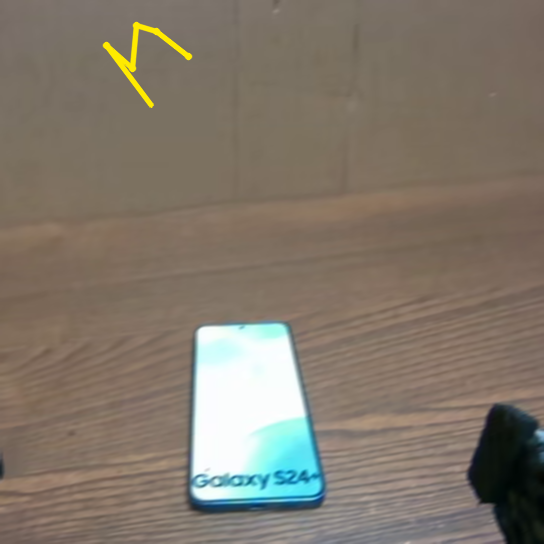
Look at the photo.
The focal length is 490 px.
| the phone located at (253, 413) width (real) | 0.075 m |
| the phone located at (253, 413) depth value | 0.316 m |
